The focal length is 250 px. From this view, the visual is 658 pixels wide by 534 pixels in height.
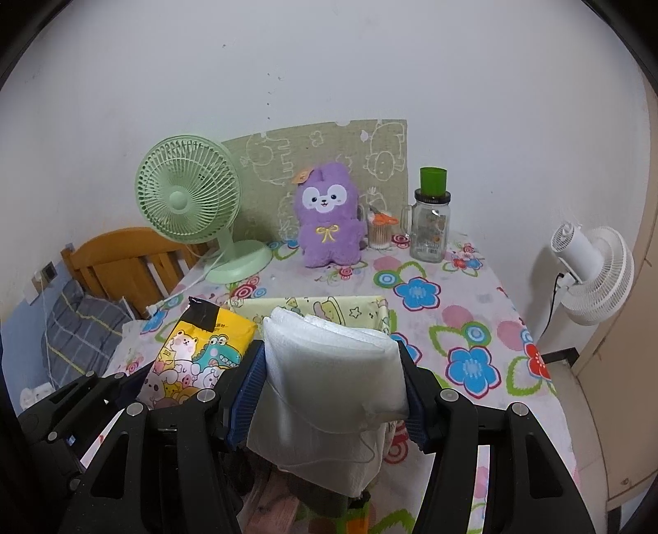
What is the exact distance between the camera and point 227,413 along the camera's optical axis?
66mm

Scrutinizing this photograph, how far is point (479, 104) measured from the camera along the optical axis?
0.390 meters

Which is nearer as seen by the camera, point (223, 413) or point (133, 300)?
point (223, 413)

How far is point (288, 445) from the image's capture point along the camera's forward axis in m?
0.090

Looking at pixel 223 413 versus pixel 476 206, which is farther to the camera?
pixel 476 206

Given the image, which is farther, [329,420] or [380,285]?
[380,285]

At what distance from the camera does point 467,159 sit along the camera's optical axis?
47.6 cm

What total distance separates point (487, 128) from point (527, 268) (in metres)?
0.445

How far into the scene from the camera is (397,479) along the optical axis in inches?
7.41

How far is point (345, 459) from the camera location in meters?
0.084

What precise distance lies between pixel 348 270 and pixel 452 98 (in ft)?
1.501

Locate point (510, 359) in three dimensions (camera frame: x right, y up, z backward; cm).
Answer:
(25.7, -10.9, -27.4)

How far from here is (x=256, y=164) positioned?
0.543 meters

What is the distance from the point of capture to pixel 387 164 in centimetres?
51.6

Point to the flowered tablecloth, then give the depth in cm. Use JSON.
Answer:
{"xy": [473, 329], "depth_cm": 33.3}

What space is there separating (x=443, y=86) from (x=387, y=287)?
46.2 centimetres

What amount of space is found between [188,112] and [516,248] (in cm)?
95.9

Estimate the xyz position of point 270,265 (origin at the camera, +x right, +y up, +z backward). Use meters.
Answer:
(-0.126, 0.037, -0.557)

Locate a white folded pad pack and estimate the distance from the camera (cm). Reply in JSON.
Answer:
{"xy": [329, 366], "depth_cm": 8.4}
